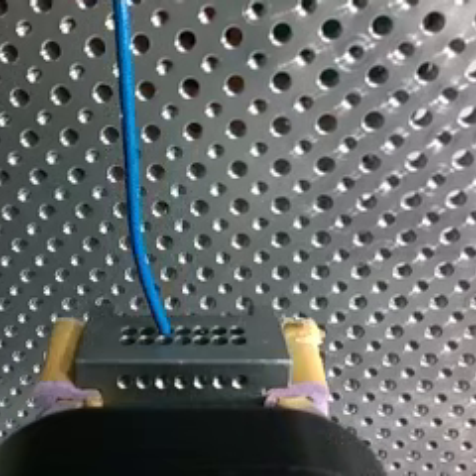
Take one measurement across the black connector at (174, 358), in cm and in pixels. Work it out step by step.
Real size ≈ 4.1 cm
Opposite edges: (76, 354), (289, 363)
Size in pixels = √((289 - 76)² + (363 - 354)²) = 213 px
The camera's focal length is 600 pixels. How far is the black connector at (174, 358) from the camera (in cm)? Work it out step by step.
Distance from the camera = focal length · real size / size in pixels = 600 · 4.1 / 213 = 11.5 cm
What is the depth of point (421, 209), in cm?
28.8
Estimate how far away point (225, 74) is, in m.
0.264
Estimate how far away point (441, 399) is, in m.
0.355
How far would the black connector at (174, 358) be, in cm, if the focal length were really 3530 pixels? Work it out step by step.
Distance from the camera = focal length · real size / size in pixels = 3530 · 4.1 / 213 = 67.9 cm
